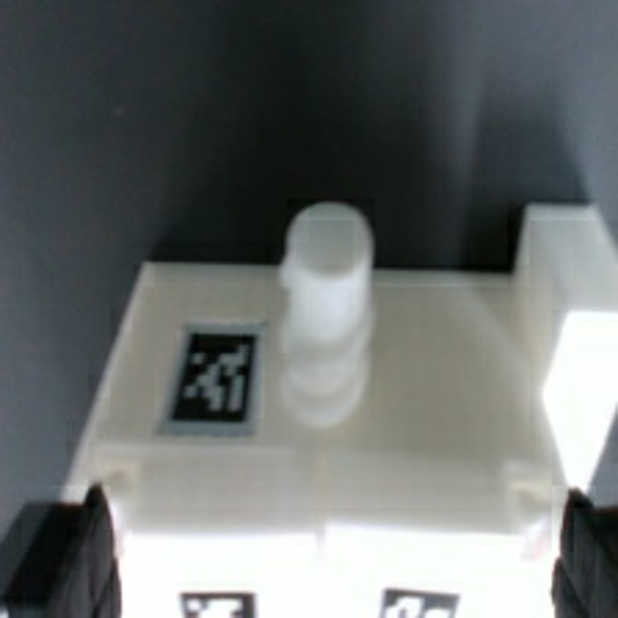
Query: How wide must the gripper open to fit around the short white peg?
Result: 21 mm
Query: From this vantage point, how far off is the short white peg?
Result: 99 mm
